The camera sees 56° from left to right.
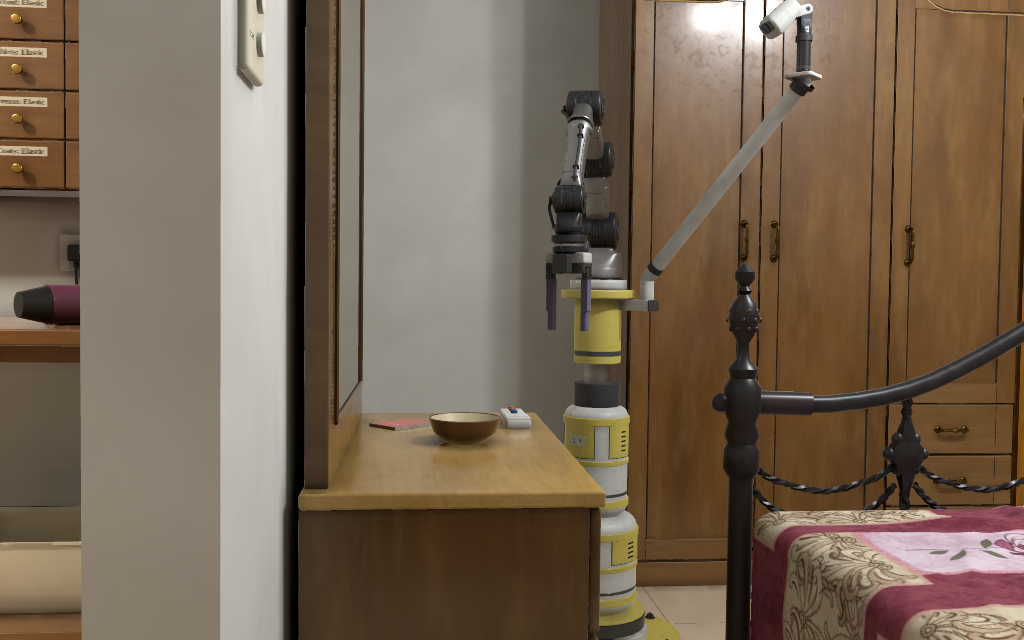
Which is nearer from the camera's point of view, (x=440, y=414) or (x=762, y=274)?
(x=440, y=414)

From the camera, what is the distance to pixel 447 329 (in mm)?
3366

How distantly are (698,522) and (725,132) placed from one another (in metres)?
1.152

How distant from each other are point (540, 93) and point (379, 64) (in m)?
0.568

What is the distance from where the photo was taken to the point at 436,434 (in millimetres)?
1752

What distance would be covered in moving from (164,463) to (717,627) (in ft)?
6.468

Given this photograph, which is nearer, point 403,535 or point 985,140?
point 403,535

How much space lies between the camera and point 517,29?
335.0 cm

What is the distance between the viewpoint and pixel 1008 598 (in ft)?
3.476

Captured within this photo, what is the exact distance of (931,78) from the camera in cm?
285.1

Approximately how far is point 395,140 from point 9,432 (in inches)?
63.00

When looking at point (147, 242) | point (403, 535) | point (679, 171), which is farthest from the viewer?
point (679, 171)

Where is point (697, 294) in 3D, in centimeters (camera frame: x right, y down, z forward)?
(54.5, -7.5, 280.9)

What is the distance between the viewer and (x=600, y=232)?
2.248m

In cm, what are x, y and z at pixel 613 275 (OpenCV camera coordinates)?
(23.9, -10.5, 225.1)

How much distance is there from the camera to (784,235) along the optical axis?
2827mm

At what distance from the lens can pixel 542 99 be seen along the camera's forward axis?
336.7 cm

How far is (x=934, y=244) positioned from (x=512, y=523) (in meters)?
2.099

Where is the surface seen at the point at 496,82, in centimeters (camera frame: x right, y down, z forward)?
(-5.4, -83.2, 335.0)

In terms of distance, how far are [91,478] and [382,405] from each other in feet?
8.259

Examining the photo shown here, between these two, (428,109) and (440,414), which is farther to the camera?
(428,109)

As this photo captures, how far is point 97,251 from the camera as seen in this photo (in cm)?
83.7

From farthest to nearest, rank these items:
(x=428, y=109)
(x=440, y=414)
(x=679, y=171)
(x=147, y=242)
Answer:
(x=428, y=109)
(x=679, y=171)
(x=440, y=414)
(x=147, y=242)
